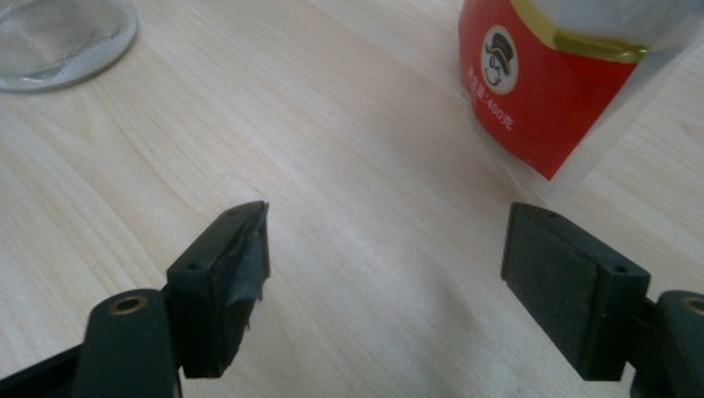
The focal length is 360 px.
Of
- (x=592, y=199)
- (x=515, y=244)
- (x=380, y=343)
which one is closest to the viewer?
(x=515, y=244)

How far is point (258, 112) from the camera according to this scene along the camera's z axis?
0.161 m

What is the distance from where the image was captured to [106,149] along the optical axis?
0.148m

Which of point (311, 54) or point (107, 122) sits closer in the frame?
point (107, 122)

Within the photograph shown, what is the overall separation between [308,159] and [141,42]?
110 millimetres

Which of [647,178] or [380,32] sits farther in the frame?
[380,32]

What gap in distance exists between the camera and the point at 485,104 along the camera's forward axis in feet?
0.455

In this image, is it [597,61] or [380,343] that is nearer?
[597,61]

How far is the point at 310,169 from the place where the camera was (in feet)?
0.485

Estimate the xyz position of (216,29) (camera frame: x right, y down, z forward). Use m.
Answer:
(-0.070, -0.088, 0.187)

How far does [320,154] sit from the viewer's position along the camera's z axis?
5.97 inches

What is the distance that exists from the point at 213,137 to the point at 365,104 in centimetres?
6.8

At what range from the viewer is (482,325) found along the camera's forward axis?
12.2cm

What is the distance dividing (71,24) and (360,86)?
5.69 inches

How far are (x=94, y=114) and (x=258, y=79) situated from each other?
0.235 feet

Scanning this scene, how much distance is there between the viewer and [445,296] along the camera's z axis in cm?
12.6

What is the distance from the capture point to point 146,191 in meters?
0.139

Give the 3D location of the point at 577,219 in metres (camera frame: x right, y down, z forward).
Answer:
(0.090, 0.008, 0.143)

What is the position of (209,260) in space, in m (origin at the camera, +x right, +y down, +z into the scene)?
(-0.025, 0.011, 0.063)

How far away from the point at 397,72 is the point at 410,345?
0.408ft

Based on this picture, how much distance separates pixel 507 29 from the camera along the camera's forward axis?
0.112 metres

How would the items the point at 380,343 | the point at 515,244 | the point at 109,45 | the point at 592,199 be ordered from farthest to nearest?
the point at 109,45 > the point at 592,199 > the point at 380,343 > the point at 515,244

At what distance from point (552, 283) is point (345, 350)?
67mm
